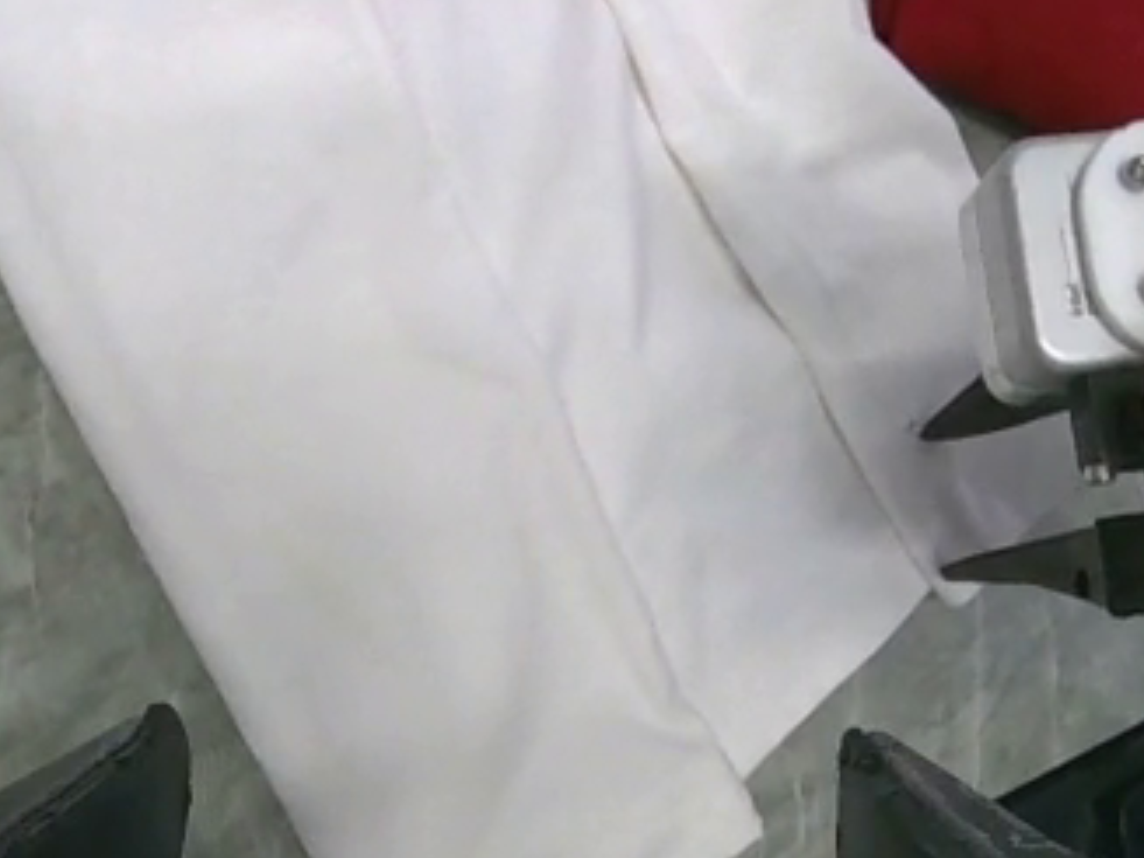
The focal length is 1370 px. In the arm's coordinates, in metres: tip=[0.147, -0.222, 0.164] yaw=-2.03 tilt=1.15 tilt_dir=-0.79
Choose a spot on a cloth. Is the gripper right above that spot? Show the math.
Cloth: at (414, 365)
Spot straight below the gripper: (95, 778)
Offset right in the image ≈ 0.067 m
Offset up in the image ≈ 0.097 m
Image right, in the arm's axes = (cos(yaw), sin(yaw)) = (cos(-2.03), sin(-2.03)) = (-0.443, -0.896)
Image up, in the arm's axes = (-sin(yaw), cos(yaw)) = (0.896, -0.443)
Move = offset right · image right + offset up · image up = 0.067 · (-0.443, -0.896) + 0.097 · (0.896, -0.443) = (0.057, -0.103) m
Target = tip + move = (0.147, -0.222) + (0.057, -0.103) = (0.204, -0.325) m
Distance to move = √(0.057² + (-0.103)²) = 0.118 m
Lined up (within 0.02 m)? 0.118 ≥ 0.02, so no
